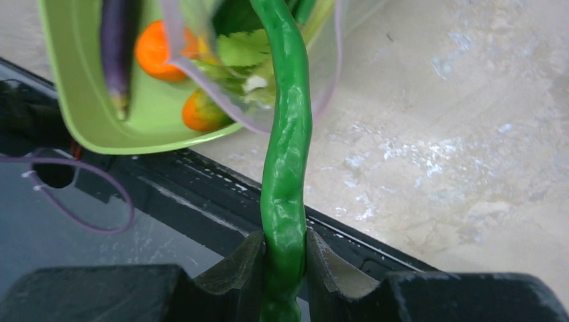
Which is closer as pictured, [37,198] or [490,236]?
[490,236]

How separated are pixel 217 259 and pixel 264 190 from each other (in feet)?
1.138

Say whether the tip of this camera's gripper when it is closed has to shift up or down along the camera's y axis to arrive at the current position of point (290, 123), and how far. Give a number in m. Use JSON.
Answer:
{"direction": "up", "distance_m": 0.056}

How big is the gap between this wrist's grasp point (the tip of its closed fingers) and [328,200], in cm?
27.7

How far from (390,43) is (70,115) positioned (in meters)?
0.436

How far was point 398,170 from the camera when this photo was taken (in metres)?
0.397

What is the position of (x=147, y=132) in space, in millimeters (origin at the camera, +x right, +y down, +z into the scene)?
(-218, -49, 444)

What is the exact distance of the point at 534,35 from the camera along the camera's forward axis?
0.356 metres

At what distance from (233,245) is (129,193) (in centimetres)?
18.6

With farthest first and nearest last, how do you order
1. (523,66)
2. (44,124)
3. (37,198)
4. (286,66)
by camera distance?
(37,198), (44,124), (523,66), (286,66)

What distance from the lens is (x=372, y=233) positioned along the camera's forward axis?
0.411 m

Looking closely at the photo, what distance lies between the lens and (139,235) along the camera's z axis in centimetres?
46.3

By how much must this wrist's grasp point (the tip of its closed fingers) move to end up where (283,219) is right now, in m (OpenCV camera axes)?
(-0.001, -0.011, -0.010)

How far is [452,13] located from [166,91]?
0.408 metres

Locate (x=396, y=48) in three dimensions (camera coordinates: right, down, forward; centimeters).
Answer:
(14.1, -15.4, 38.4)

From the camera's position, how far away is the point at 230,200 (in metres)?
0.437

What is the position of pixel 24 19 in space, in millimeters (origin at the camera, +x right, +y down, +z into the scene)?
(-429, -235, 467)

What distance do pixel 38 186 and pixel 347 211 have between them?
19.94 inches

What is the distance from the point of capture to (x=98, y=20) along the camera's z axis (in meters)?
0.437

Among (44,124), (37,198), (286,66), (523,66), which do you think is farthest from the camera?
(37,198)

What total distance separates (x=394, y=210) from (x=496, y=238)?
13.8 cm

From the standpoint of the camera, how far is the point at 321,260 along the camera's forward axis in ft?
0.326

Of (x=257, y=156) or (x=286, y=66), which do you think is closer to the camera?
(x=286, y=66)

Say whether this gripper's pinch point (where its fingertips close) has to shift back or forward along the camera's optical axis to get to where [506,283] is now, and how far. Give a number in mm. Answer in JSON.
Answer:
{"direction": "back", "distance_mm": 114}

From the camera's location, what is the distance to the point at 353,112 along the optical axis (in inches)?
15.77

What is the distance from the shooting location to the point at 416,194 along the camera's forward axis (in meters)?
0.396

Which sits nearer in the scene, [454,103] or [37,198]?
[454,103]
